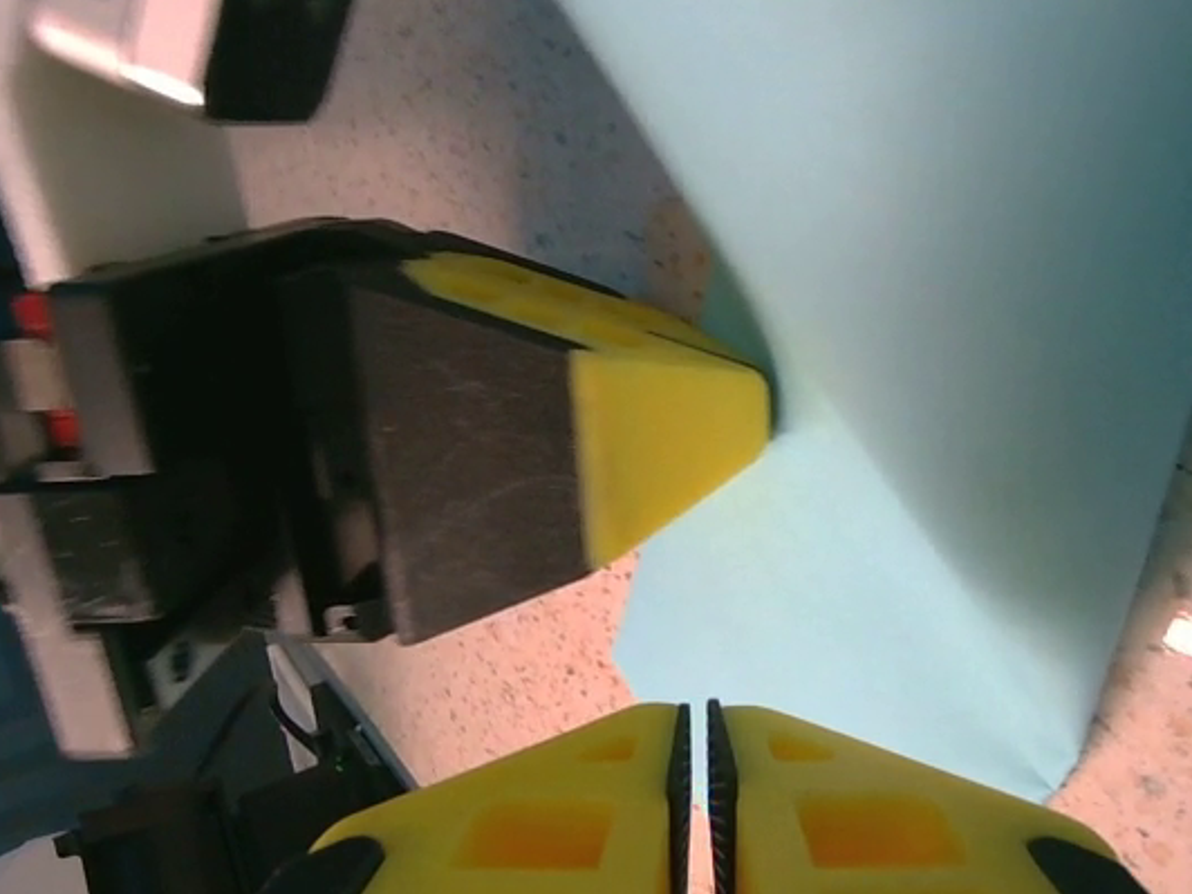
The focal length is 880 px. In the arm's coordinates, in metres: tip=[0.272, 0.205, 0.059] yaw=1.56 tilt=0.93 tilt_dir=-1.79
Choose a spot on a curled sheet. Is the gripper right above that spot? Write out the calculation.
Curled sheet: pixel (964, 124)
Spot straight below the gripper: (998, 596)
Offset right in the picture ~ -0.009 m
Offset up in the picture ~ 0.064 m
Picture right, in the arm's axes = (cos(yaw), sin(yaw)) = (cos(1.56), sin(1.56)) = (0.011, 1.000)
Picture up, in the arm's axes = (-sin(yaw), cos(yaw)) = (-1.000, 0.011)
Move = offset right * picture right + offset up * picture up = -0.009 * (0.011, 1.000) + 0.064 * (-1.000, 0.011) = (-0.064, -0.008) m
Goal = tip + move = (0.272, 0.205) + (-0.064, -0.008) = (0.208, 0.197) m
Length of the move = sqrt((-0.064)**2 + (-0.008)**2) = 0.064 m
Lined up (within 0.02 m)? 0.064 >= 0.02, so no
